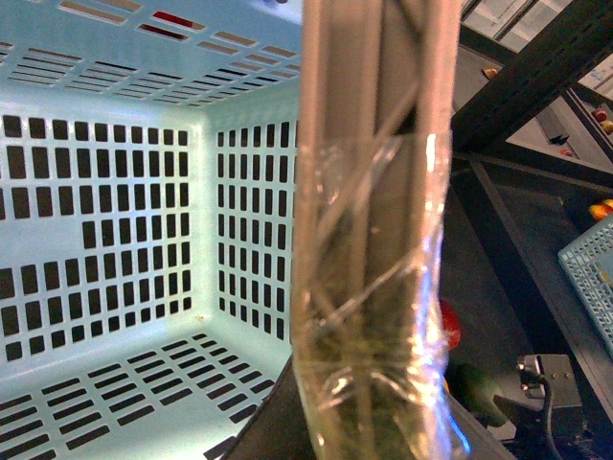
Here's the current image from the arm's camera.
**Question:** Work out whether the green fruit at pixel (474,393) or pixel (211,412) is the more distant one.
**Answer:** The green fruit at pixel (474,393)

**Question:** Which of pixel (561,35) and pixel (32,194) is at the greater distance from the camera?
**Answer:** Pixel (561,35)

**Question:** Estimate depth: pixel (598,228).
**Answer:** Roughly 0.947 m

